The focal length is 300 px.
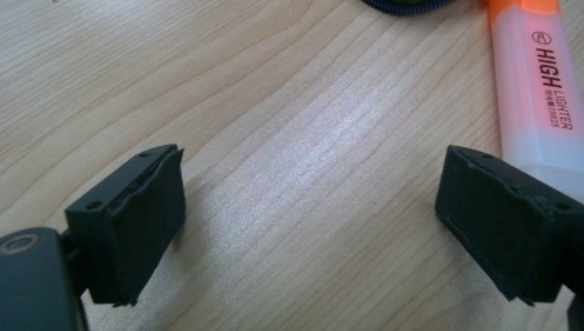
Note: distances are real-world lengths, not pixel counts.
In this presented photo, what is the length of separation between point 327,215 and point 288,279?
24mm

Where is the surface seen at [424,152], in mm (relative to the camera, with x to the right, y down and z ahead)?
(49, -5, 110)

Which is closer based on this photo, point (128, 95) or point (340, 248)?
point (340, 248)

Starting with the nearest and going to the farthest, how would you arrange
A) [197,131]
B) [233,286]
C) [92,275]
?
[92,275]
[233,286]
[197,131]

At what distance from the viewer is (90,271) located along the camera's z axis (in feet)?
0.20

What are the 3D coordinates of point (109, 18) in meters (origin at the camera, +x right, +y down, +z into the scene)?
(-0.084, -0.067, 0.136)

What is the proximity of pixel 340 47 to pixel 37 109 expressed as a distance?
0.12 metres

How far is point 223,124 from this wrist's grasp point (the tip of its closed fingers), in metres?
0.04

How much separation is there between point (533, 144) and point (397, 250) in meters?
0.06

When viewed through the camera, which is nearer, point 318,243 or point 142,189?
point 142,189

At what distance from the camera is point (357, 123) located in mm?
115

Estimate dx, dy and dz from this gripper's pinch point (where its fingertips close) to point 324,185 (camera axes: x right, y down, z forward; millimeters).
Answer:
(1, 5, -7)

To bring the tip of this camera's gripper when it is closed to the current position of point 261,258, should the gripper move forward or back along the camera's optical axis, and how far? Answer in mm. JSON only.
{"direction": "back", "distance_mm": 17}

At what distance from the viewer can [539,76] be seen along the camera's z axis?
0.350 ft

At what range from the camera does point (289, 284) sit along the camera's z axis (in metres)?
0.09

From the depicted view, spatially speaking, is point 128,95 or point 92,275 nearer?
point 92,275

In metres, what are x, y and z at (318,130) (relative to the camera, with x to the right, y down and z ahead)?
(0.010, -0.013, 0.113)

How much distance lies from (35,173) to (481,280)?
154 millimetres

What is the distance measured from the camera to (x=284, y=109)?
11.7 centimetres

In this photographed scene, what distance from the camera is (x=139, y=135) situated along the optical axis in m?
0.11

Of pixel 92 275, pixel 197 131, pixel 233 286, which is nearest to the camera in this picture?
pixel 92 275

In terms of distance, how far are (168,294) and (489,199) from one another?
0.09 meters

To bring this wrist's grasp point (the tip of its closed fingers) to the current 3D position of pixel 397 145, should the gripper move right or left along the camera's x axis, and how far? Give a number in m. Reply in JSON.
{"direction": "right", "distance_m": 0.029}

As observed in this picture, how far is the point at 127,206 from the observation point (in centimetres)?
6.4

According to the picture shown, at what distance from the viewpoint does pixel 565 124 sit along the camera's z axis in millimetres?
98

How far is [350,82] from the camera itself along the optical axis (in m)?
0.12

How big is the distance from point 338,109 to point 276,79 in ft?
0.09
